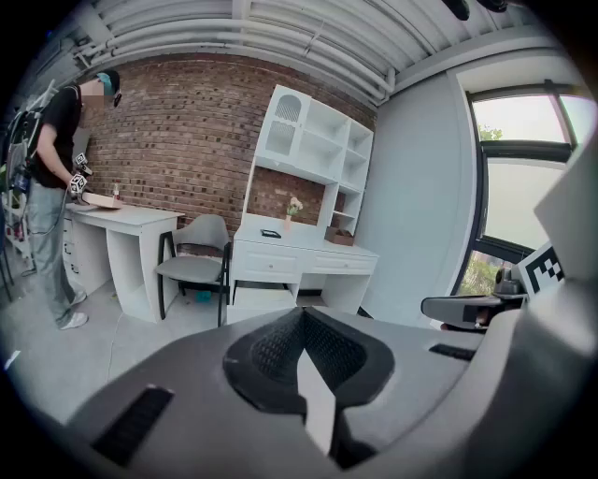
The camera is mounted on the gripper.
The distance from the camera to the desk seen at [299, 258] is 78.6 centimetres.
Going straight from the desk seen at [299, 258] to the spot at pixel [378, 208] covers 114.8 centimetres.
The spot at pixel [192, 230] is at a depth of 100.2 centimetres.
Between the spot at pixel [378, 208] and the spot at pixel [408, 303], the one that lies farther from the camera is the spot at pixel [378, 208].
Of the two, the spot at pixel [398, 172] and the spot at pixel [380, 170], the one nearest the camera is the spot at pixel [398, 172].
